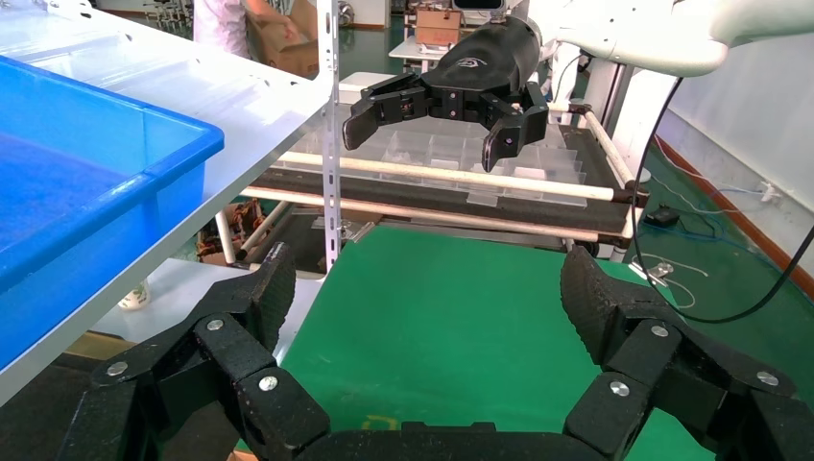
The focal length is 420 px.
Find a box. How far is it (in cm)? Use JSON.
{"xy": [439, 21], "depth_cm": 315.8}
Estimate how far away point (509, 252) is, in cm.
77.2
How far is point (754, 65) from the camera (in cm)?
243.1
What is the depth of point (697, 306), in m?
1.850
